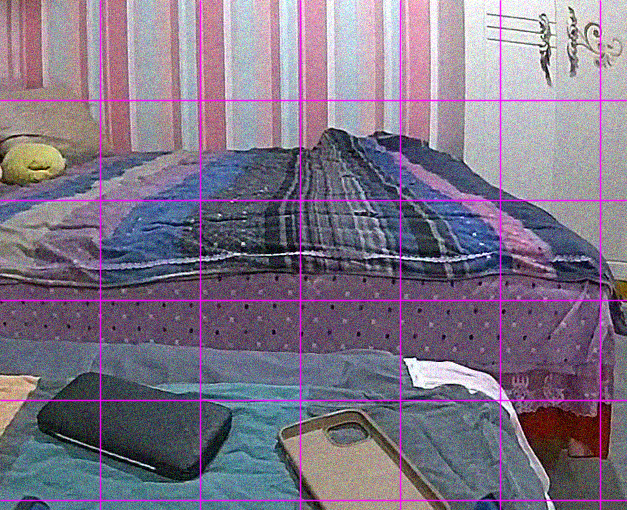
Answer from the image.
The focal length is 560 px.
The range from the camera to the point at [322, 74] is 2745 mm.
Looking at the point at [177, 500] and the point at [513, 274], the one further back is the point at [513, 274].
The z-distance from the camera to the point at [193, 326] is 969 mm.
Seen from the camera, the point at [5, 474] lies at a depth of 352 mm.
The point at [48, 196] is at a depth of 1483 mm.
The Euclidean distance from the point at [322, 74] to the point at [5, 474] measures 2638 mm.
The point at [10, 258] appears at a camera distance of 1011 mm.
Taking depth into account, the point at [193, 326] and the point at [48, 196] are 805 mm apart.
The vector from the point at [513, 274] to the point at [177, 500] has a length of 755 mm.
